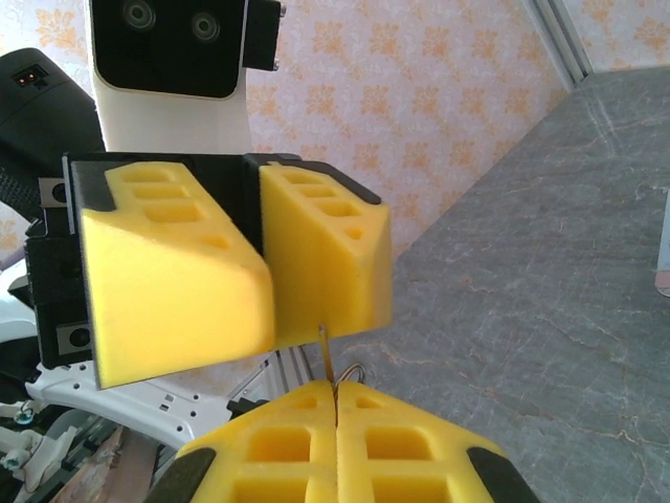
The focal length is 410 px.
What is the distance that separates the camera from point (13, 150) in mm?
167

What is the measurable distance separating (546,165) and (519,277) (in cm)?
22.0

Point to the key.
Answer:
(326, 351)

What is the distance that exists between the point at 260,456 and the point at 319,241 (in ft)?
0.147

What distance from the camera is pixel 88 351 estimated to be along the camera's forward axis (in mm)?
133

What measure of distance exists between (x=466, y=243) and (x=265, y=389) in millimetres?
424

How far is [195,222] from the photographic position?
8.0cm

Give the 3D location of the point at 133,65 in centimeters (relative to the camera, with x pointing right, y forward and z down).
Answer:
(-6.3, 12.5, -5.6)

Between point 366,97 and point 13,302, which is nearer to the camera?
point 13,302

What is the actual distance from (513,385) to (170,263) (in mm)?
426

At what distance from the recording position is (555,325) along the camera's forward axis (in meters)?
0.429

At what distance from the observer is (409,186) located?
0.756m

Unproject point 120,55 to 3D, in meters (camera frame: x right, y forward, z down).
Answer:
(-0.066, 0.122, -0.058)

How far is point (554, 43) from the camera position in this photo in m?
0.731

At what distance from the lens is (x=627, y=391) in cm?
34.2

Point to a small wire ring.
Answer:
(356,370)

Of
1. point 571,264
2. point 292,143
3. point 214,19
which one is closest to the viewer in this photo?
point 214,19

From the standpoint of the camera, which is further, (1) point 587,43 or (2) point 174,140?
(1) point 587,43

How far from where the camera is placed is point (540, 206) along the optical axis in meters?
0.569
